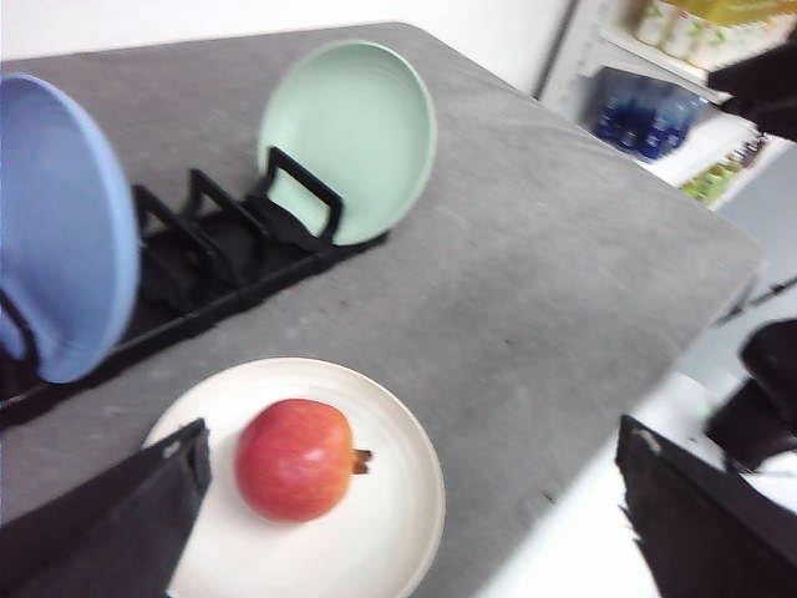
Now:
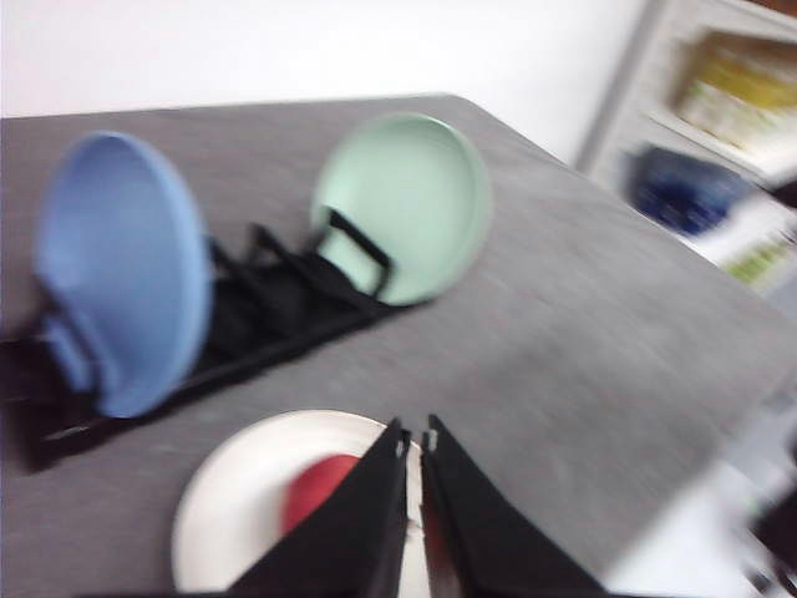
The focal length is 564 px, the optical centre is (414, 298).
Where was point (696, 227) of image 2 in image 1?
[655, 150]
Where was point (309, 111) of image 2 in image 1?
[245, 47]
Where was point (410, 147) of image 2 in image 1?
[350, 78]
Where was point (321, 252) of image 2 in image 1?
[269, 196]
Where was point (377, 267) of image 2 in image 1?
[326, 207]
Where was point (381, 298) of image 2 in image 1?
[333, 240]
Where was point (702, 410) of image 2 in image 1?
[659, 327]
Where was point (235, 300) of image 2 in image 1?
[179, 252]
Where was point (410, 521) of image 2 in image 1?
moved
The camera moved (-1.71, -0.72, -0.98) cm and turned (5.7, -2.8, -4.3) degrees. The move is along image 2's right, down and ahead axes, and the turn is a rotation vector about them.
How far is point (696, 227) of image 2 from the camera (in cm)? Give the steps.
In image 1: (655, 150)
Lens distortion: small
With the camera's turn undone = (655, 150) rotated by (-5.7, 2.8, 4.3) degrees = (692, 225)
Parallax in x = 692 - 696 = -4 px, too small to triangulate
Depth ≈ 176.4 cm
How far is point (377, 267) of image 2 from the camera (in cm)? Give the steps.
In image 1: (326, 207)
Lens distortion: small
With the camera's turn undone = (326, 207) rotated by (-5.7, 2.8, 4.3) degrees = (360, 259)
Parallax in x = 360 - 377 = -17 px
Pixels from centre = 360 - 414 = -54 px
Depth = (focal length * move right - pixels from centre * move ahead) / parallax = (564 * (-1.71) - (-54) * (-0.98)) / (-17) = (-964.44 - 52.92) / (-17) = -1017.36 / (-17) = 59.8 cm
